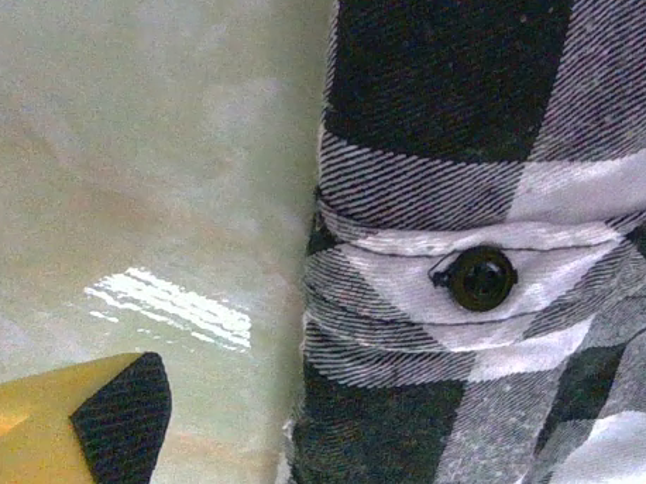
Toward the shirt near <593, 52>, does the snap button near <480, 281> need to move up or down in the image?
up
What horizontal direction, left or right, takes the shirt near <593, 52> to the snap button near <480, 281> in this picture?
left
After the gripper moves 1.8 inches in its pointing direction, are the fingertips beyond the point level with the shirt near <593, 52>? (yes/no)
yes
